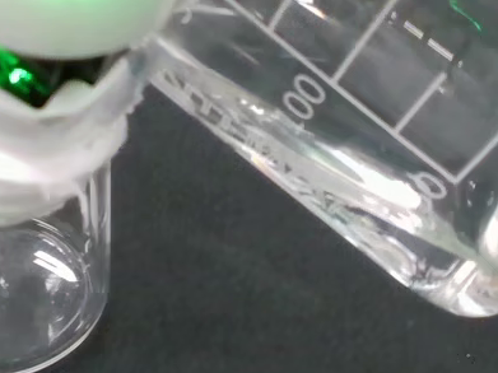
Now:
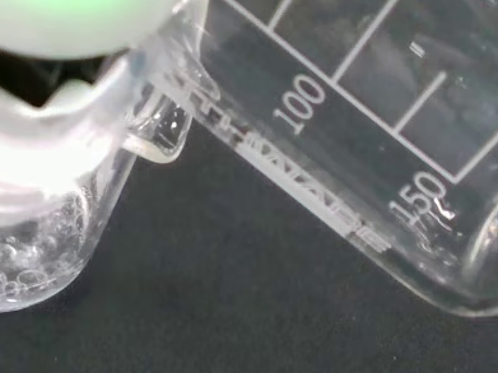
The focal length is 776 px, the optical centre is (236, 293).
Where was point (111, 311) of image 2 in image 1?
[134, 359]
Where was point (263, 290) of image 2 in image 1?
[299, 312]
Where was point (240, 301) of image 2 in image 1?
[275, 326]
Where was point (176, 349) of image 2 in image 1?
out of view
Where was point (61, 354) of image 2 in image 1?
out of view
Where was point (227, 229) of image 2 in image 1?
[248, 260]
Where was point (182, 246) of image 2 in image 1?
[202, 284]
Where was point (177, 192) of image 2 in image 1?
[189, 235]
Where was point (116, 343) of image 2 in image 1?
out of view
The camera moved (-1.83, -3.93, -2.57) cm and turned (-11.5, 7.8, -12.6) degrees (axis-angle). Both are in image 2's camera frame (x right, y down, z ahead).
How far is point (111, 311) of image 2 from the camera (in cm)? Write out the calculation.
Same point in image 1: (134, 359)
Lens distortion: small
Corrected for the turn = (134, 359) rotated by (11.5, -7.8, 12.6) degrees = (28, 167)
Disparity in y = 167 - 311 = -144 px
Pixels from centre = 167 - 293 = -126 px
Depth = (focal length · move down - pixels from centre · move ahead) / disparity = (776 · (-3.93) - (-126) · (-2.57)) / (-144) = (-3049.68 - 323.82) / (-144) = -3373.5 / (-144) = 23.4 cm
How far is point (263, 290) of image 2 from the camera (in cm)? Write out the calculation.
Same point in image 1: (299, 312)
Lens distortion: small
Corrected for the turn = (299, 312) rotated by (11.5, -7.8, 12.6) degrees = (205, 158)
Disparity in y = 158 - 290 = -132 px
Pixels from centre = 158 - 293 = -135 px
Depth = (focal length · move down - pixels from centre · move ahead) / disparity = (776 · (-3.93) - (-135) · (-2.57)) / (-132) = (-3049.68 - 346.95) / (-132) = -3396.63 / (-132) = 25.7 cm
